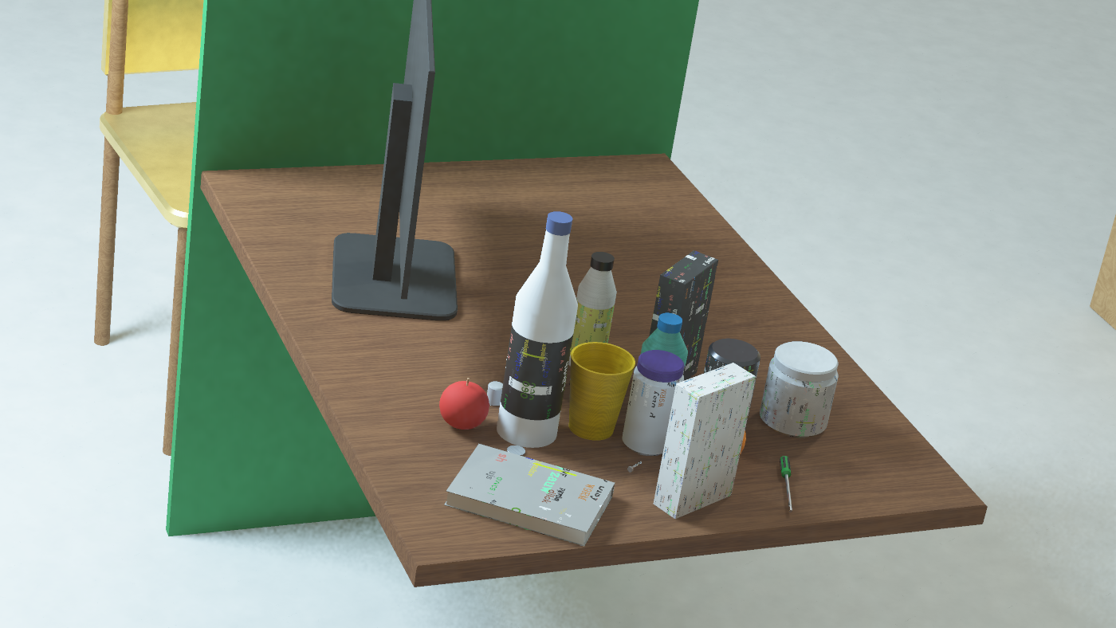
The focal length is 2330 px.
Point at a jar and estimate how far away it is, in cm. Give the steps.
Position in the image: (799, 390)
Opposite edges: (789, 436), (809, 342)
Apparent span = sqrt((809 - 789)^2 + (436 - 342)^2) = 96 px
Actual span ≈ 12.4 cm
Distance = focal length * actual span / apparent span = 2330 * 12.4 / 96 = 301.0 cm
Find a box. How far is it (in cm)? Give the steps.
Position in the image: (704, 440)
Opposite edges: (689, 513), (718, 368)
Apparent span = sqrt((718 - 689)^2 + (513 - 368)^2) = 148 px
Actual span ≈ 18.2 cm
Distance = focal length * actual span / apparent span = 2330 * 18.2 / 148 = 286.5 cm
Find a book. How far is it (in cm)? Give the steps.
Position in the image: (530, 494)
Opposite edges: (458, 473), (601, 515)
Apparent span = sqrt((601 - 458)^2 + (515 - 473)^2) = 149 px
Actual span ≈ 17.9 cm
Distance = focal length * actual span / apparent span = 2330 * 17.9 / 149 = 279.9 cm
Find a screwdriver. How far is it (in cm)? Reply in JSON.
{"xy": [786, 475], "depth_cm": 289.4}
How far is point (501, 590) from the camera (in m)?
3.73
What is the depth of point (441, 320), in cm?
313.3
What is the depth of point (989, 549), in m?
4.04
